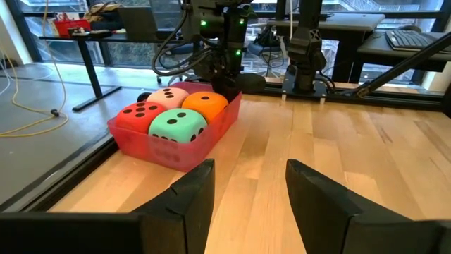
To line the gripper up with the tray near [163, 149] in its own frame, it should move 11.9 centimetres to the left and 10.6 centimetres down.
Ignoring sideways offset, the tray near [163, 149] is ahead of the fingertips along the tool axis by 25.0 centimetres.
